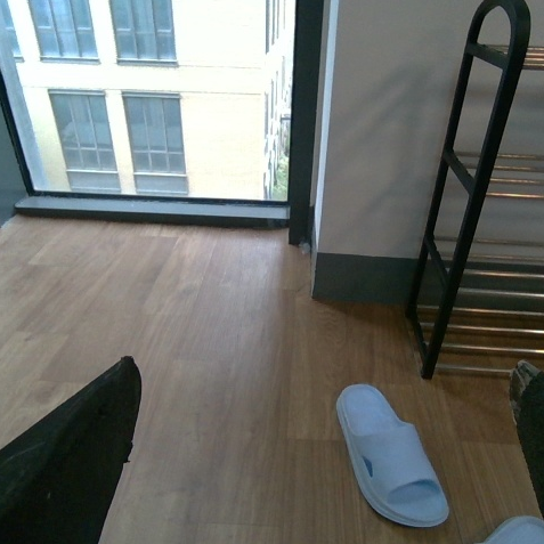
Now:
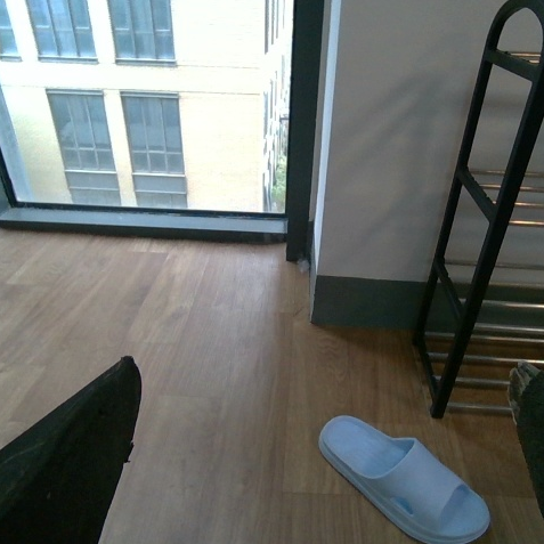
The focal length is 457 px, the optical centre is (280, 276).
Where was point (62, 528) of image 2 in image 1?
on the gripper
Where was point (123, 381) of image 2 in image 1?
on the gripper
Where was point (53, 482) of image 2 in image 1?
on the gripper
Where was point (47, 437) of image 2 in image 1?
on the gripper
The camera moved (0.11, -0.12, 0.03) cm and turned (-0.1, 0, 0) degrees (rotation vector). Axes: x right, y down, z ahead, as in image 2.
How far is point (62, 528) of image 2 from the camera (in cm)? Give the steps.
Match in image 1: it moves with the camera, so can't triangulate
Depth ≈ 7.1 cm
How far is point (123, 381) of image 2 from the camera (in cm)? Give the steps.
Match in image 1: it moves with the camera, so can't triangulate
Depth ≈ 9.0 cm
